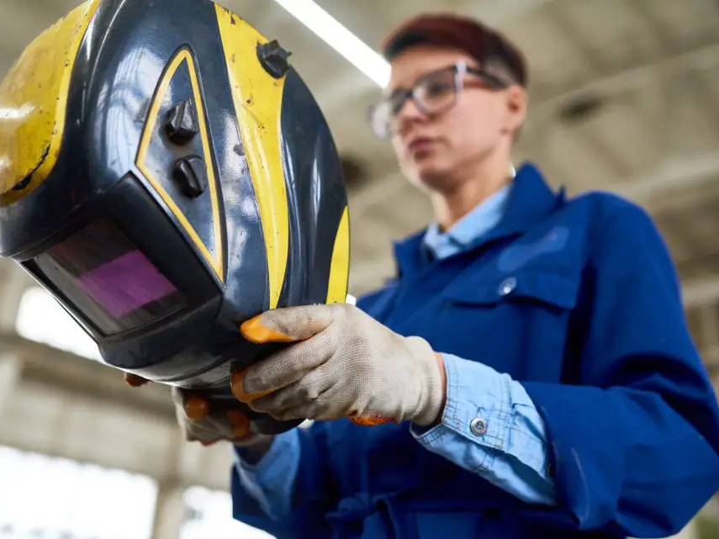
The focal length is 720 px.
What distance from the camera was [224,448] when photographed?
282 inches

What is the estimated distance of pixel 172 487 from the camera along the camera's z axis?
22.1 ft

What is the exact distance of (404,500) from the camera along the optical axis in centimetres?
78

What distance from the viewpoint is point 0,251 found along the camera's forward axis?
1.87ft

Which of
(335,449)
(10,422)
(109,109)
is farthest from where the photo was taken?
(10,422)

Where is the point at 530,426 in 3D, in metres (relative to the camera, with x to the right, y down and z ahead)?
(0.15, 0.14, 0.66)

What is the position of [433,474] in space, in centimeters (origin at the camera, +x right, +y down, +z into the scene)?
(8, 22, 77)

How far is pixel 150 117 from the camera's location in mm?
516

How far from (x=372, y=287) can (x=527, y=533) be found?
5359mm

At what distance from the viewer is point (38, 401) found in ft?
20.0

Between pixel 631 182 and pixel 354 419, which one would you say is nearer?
pixel 354 419

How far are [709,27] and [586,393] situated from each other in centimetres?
384

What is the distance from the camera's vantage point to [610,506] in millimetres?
630

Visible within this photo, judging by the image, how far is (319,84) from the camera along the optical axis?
13.1 ft

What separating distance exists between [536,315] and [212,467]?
6724 millimetres

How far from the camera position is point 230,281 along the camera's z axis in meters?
0.54

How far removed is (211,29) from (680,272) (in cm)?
719

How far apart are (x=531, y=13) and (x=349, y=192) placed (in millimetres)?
1941

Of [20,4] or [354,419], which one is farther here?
[20,4]

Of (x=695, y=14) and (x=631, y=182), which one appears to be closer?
(x=695, y=14)

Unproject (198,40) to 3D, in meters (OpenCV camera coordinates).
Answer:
(-0.13, -0.18, 0.57)

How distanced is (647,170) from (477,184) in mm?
4353

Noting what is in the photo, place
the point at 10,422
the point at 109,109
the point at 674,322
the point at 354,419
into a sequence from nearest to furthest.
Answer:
the point at 109,109 < the point at 354,419 < the point at 674,322 < the point at 10,422
